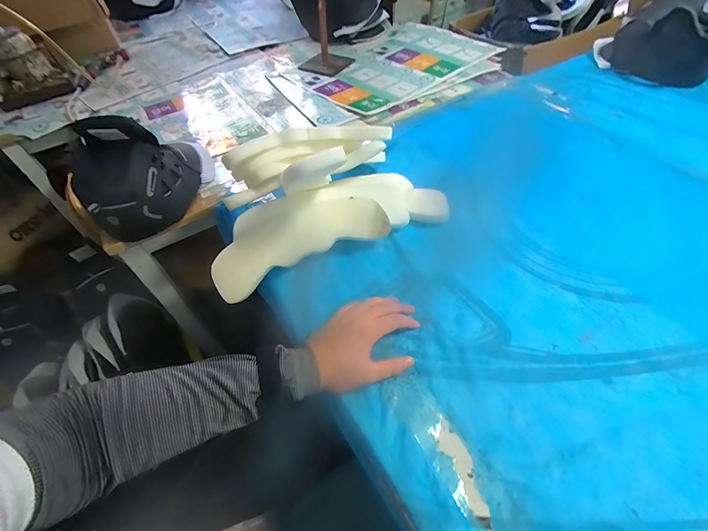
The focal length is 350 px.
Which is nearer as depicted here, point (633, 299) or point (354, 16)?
point (633, 299)

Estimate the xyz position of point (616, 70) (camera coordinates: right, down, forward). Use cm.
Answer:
(67.2, -49.9, 90.0)

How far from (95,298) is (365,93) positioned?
0.96 m

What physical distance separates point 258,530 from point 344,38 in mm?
1301

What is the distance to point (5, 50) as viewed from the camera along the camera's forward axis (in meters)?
0.82

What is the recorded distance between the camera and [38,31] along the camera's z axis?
0.79 meters

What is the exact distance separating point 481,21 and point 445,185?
176.7 centimetres

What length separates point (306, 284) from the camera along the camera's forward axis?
1.702 feet

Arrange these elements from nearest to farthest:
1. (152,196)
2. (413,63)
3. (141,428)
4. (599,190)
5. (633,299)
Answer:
(141,428)
(633,299)
(152,196)
(599,190)
(413,63)

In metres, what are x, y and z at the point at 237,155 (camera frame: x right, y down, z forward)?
(-0.156, -0.148, 0.471)

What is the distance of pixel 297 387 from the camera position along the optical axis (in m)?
0.39

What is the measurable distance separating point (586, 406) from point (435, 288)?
0.22 m

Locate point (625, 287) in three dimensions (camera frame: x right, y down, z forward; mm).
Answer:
(376, 31, 487)

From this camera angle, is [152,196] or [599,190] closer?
[152,196]

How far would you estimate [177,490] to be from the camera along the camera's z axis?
0.47 m

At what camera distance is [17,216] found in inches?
54.91

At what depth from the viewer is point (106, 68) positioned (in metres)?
1.01

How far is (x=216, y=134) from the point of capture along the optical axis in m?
0.81

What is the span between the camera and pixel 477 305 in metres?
0.48

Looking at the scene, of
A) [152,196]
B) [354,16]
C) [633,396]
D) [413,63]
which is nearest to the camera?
[633,396]

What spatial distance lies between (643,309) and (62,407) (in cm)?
65.9

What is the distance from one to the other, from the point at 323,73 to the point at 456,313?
2.810 ft

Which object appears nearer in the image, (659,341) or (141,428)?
(141,428)
